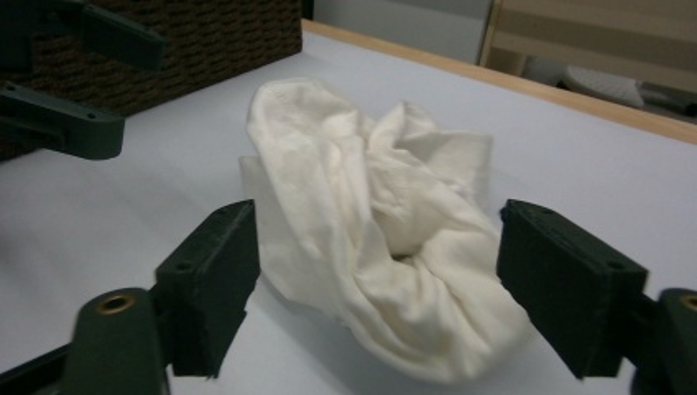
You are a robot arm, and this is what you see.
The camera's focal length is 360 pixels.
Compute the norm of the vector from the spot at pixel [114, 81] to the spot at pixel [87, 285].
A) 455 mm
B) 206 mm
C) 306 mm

B)

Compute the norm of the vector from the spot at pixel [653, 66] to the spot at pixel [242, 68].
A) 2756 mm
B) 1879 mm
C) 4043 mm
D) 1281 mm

D)

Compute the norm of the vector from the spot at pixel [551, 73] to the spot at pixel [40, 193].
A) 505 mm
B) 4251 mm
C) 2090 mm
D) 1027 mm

C)

